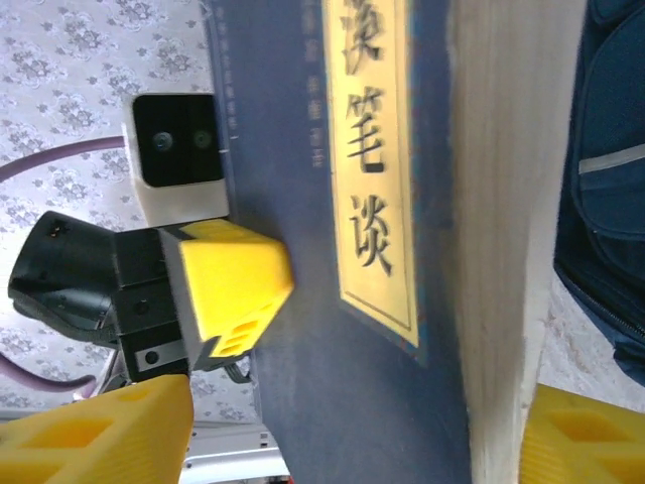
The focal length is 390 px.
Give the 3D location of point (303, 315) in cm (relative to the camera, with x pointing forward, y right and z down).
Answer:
(11.5, -0.6, 2.1)

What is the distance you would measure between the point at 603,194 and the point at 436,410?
25.8 centimetres

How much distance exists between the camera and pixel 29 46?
21.65 inches

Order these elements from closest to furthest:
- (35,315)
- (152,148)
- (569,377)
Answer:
(152,148), (35,315), (569,377)

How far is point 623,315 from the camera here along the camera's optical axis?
0.23 meters

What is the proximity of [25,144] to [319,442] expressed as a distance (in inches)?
26.16

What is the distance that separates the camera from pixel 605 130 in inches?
10.39

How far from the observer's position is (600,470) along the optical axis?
0.06m

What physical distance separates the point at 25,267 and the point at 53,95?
0.48 meters

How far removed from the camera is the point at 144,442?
0.07m

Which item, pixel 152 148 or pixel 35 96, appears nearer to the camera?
pixel 152 148

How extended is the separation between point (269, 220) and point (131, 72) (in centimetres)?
59.3

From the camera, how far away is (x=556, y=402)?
73 millimetres

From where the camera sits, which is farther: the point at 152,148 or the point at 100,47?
the point at 100,47

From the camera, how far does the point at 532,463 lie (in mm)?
65

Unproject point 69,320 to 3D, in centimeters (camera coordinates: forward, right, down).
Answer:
(23.1, -15.1, 4.6)

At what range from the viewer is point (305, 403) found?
12.2cm

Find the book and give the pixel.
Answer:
(333, 383)
